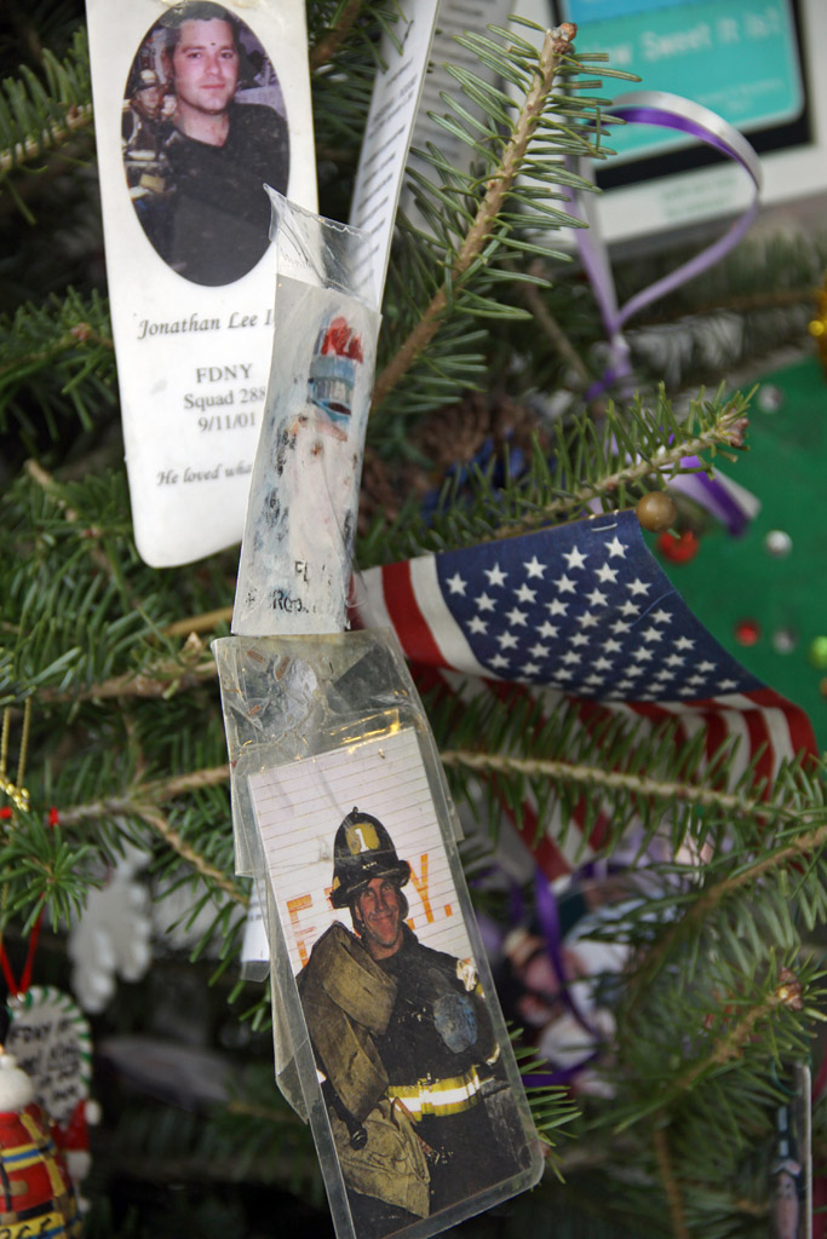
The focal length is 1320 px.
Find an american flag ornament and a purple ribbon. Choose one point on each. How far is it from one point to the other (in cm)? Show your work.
American flag ornament: pixel (581, 644), depth: about 34.0 cm
Purple ribbon: pixel (707, 258), depth: about 44.1 cm
Gap in the image plane: about 13.9 cm
Depth gap = 44.1 - 34.0 = 10.1 cm
Total distance = sqrt(gap in the image plane^2 + depth gap^2) = sqrt(13.9^2 + 10.1^2) = 17.2 cm
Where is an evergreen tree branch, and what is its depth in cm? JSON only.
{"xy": [483, 209], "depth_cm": 32.2}
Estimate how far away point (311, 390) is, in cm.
30.0
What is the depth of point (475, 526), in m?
0.37
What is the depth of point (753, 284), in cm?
50.1
